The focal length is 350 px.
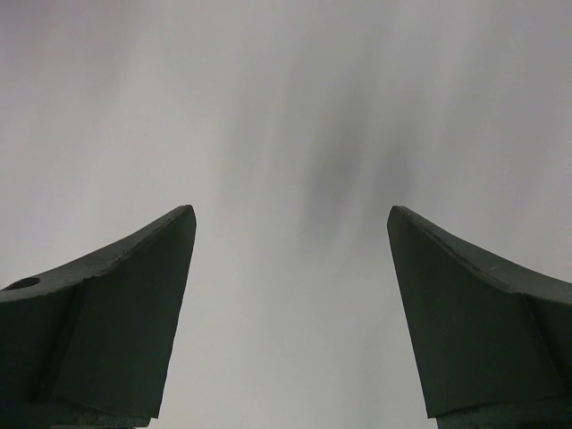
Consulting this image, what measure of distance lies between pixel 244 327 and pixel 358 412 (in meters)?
0.12

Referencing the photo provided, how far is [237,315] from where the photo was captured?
0.31m

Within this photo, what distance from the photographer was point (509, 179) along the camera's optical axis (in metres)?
0.25

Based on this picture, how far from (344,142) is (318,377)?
20.1 centimetres

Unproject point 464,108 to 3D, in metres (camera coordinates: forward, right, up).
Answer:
(0.261, 0.124, 0.075)

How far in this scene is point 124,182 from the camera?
353 mm

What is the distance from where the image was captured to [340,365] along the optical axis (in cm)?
27.8

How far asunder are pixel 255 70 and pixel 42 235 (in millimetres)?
317

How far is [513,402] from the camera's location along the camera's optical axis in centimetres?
7.1

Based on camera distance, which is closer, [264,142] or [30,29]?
[264,142]

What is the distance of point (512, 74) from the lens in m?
0.25

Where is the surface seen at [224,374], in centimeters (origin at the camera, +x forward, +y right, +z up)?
(30.8, -7.2, -15.6)

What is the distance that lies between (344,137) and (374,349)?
0.18 m

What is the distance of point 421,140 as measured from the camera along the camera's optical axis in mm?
268

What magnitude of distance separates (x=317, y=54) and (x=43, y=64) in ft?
1.11

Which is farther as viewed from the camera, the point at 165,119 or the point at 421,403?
the point at 165,119

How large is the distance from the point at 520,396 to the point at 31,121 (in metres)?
0.52

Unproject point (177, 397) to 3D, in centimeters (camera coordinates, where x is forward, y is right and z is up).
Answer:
(32.2, -12.3, -18.8)

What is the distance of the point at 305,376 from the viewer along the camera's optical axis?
0.29 m

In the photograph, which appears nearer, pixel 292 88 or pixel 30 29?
pixel 292 88

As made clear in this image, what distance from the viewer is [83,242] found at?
0.36m
